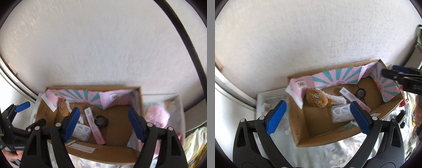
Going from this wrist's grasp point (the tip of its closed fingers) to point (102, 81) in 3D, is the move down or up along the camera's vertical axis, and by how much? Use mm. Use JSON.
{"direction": "up", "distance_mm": 51}

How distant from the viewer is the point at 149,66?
157 millimetres

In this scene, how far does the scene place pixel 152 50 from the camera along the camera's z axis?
12.4 centimetres

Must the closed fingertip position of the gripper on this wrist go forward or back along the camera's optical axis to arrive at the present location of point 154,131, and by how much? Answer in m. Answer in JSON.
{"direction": "back", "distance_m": 0.072}

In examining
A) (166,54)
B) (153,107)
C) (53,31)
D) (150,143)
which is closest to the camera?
(150,143)

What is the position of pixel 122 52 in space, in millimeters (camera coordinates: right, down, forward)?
(35, -64, 131)

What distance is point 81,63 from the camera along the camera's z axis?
0.147 meters

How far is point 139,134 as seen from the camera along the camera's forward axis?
0.065 meters

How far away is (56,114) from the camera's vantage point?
0.272m

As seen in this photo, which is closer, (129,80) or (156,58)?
(156,58)

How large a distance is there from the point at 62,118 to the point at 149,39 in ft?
1.143

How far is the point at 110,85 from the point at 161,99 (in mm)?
183

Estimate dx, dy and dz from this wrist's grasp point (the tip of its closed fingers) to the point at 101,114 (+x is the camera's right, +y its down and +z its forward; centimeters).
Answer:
(-0.7, 5.0, 11.3)

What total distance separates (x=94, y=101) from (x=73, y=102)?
0.093 m

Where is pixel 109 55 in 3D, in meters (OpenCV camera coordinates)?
(0.010, -0.059, 0.136)

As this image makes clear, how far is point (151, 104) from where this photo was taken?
0.216 metres

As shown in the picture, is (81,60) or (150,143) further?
(81,60)

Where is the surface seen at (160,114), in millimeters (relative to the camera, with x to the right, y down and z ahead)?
(156, 74, 167)

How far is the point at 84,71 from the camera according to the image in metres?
0.165

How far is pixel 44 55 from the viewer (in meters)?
0.119

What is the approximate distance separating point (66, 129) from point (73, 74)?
13.2 cm

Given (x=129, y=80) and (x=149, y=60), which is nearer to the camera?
(x=149, y=60)

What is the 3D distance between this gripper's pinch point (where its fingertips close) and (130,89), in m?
0.089

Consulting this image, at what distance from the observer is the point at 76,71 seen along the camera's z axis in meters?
0.162

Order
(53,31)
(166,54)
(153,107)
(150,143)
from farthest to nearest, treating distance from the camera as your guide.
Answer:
(153,107), (166,54), (53,31), (150,143)

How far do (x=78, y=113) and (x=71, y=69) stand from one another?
9.9 centimetres

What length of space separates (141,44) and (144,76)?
93mm
